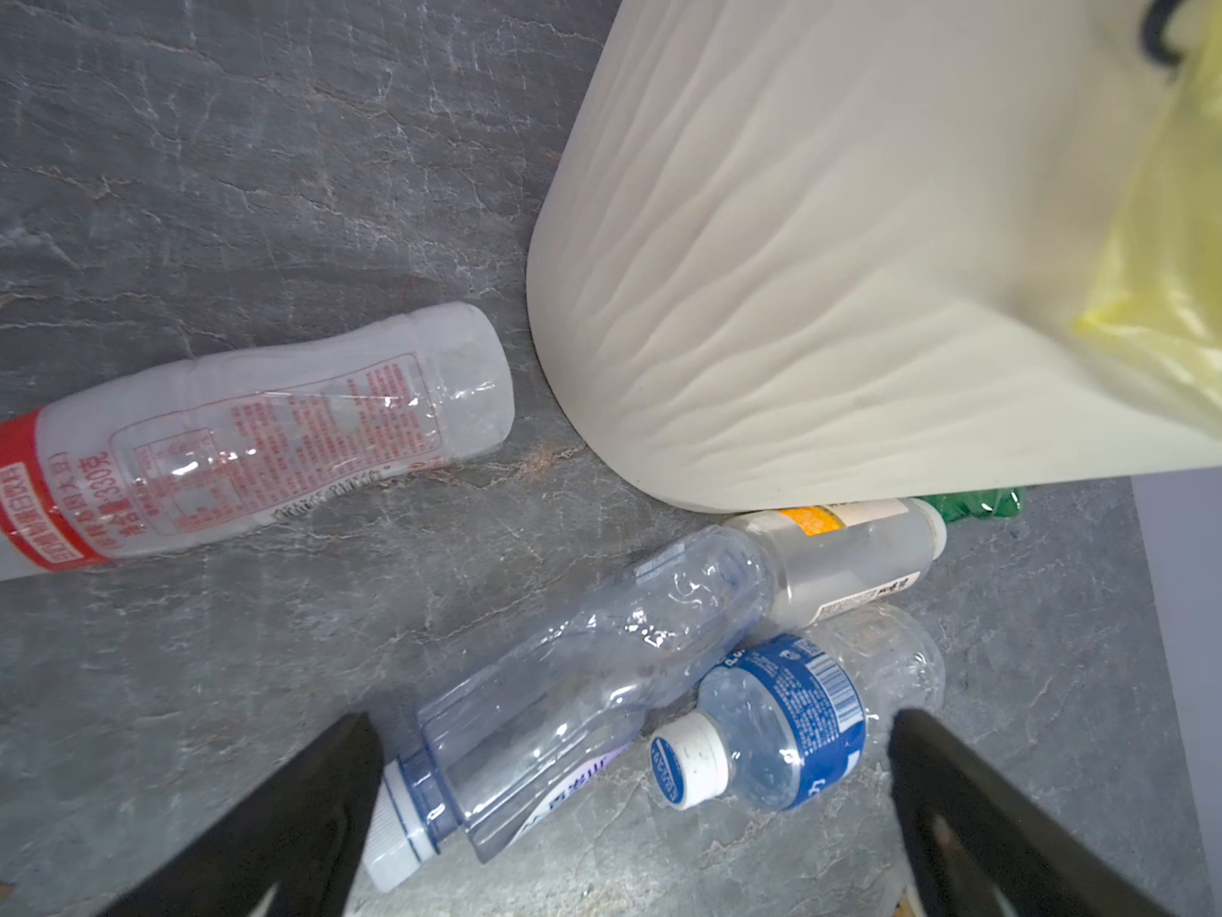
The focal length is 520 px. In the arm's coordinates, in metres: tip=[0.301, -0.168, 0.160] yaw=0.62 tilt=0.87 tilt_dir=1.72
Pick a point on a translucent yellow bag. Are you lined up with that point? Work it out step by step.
Translucent yellow bag: at (1217, 303)
Spot straight below the gripper: (478, 684)
Error right in the picture ≈ 0.052 m
Error up in the picture ≈ 0.060 m
Picture right, in the arm's axes = (cos(yaw), sin(yaw)) = (cos(0.62), sin(0.62)) = (0.814, 0.581)
Picture up, in the arm's axes = (-sin(yaw), cos(yaw)) = (-0.581, 0.814)
Move = error right × picture right + error up × picture up = 0.052 × (0.814, 0.581) + 0.060 × (-0.581, 0.814) = (0.007, 0.079) m
New position = tip + move = (0.301, -0.168) + (0.007, 0.079) = (0.308, -0.089) m
Length of the move = √(0.007² + 0.079²) = 0.079 m
Lined up (within 0.02 m)? 0.079 ≥ 0.02, so no
